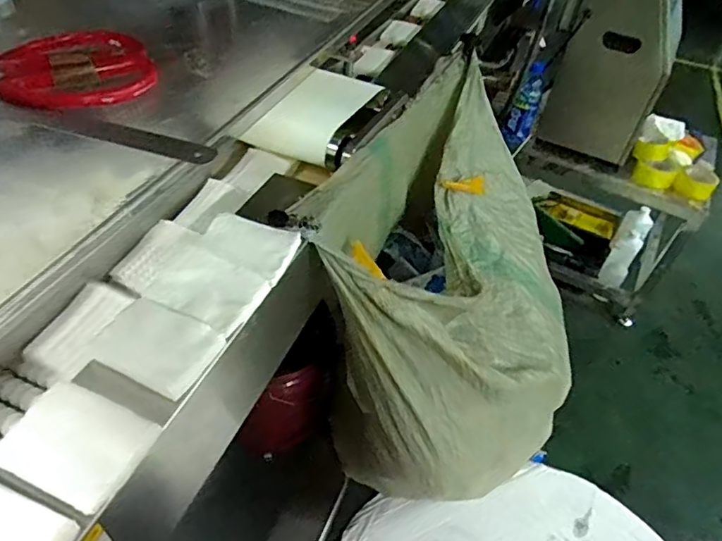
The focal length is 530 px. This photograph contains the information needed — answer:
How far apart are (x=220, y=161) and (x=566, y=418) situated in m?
1.297

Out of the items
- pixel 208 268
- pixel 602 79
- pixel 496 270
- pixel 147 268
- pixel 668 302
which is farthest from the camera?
pixel 668 302

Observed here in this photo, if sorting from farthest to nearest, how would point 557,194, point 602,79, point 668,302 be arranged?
point 557,194 → point 668,302 → point 602,79

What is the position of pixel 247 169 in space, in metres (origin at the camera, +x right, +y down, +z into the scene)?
(-0.162, -0.145, 0.756)

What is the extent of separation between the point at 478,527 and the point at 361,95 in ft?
3.420

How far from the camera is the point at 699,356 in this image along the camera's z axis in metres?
1.644

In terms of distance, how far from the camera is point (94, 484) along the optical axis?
1.243ft

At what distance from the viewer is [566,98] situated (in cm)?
160.5

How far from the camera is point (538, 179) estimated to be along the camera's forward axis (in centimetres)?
207.9

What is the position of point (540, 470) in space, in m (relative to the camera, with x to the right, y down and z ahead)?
(0.478, 0.534, 1.404)

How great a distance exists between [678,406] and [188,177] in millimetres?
1560

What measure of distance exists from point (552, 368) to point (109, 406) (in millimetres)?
787

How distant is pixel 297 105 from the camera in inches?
33.43

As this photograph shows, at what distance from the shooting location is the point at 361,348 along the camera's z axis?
2.543ft

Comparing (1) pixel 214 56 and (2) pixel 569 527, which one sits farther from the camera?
(2) pixel 569 527

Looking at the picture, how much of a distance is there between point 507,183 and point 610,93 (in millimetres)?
572

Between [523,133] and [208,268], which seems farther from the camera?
[523,133]

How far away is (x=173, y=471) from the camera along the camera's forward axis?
1207 mm

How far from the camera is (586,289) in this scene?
70.45 inches

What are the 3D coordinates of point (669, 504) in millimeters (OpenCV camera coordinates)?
(831, 632, 1421)

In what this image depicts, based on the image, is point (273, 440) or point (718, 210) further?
point (718, 210)

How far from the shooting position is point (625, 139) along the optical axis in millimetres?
1503

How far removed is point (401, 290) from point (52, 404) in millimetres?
434
